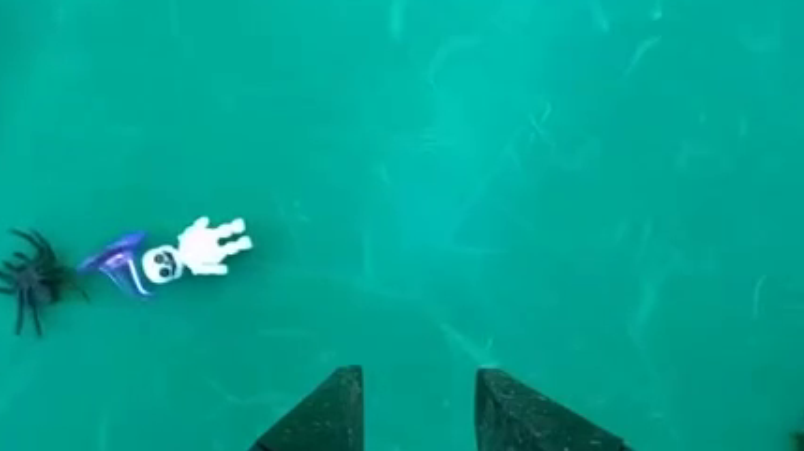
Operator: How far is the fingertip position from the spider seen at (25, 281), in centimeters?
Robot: Around 15.1 centimeters, I'd say.
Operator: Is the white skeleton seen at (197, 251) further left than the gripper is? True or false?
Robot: true
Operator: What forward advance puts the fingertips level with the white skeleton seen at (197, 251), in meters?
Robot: The white skeleton seen at (197, 251): 0.092 meters.
